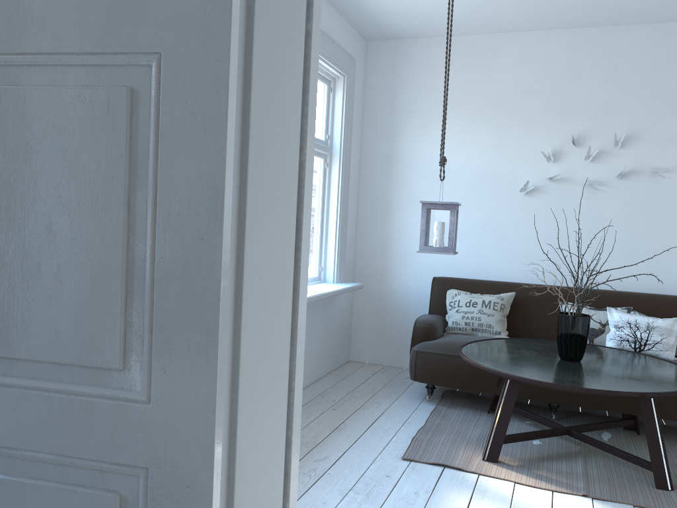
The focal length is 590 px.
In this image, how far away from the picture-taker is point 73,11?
1.01m

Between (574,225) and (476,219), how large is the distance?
2.46 feet

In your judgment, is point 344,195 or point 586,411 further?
point 344,195

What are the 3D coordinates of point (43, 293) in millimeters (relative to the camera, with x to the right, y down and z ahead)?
(-531, 51, 1056)

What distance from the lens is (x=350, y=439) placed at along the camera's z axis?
3.33 metres

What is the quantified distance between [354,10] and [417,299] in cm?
235

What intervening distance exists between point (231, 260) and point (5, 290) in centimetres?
42

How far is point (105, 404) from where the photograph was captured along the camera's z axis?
1.04 metres

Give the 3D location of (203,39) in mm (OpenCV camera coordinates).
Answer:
(-222, -372, 968)

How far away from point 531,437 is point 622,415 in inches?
34.0

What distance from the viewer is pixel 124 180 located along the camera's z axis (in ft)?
3.32

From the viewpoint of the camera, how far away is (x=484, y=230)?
189 inches

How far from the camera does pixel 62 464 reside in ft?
3.53

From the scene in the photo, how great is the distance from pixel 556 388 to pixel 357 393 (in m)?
1.70

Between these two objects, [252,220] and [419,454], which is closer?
[252,220]

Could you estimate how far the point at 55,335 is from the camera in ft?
3.46

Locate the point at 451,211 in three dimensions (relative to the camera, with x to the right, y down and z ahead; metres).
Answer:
(0.68, -0.32, 3.53)

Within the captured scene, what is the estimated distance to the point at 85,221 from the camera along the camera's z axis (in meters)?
1.03

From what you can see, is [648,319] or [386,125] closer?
[648,319]

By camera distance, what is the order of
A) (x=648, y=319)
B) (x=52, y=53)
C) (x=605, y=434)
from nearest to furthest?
(x=52, y=53) < (x=605, y=434) < (x=648, y=319)

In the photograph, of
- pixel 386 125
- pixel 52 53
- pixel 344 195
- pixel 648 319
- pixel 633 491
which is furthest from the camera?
pixel 386 125

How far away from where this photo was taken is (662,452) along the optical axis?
2.90 m

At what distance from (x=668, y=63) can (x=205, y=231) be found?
14.6ft
